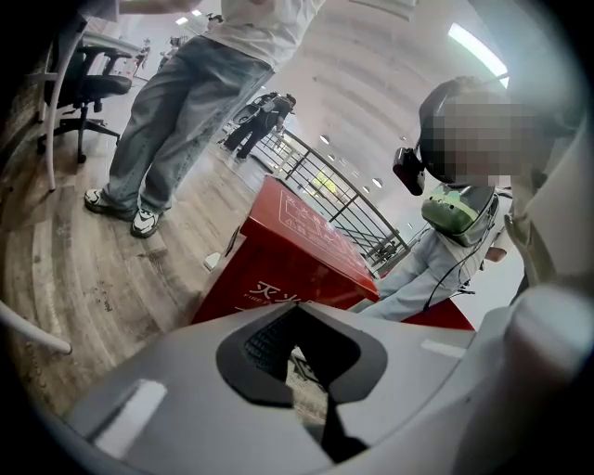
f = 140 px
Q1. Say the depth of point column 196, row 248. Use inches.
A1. 24.9 in

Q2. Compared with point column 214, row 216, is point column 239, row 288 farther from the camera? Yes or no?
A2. No

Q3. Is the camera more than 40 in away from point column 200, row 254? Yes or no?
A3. No

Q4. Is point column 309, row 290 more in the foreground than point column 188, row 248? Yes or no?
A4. Yes

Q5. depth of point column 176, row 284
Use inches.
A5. 17.7 in

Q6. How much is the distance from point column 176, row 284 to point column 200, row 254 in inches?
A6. 8.1 in

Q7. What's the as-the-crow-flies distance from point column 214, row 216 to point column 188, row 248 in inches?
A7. 13.8 in

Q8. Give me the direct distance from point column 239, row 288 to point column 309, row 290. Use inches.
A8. 5.0 in

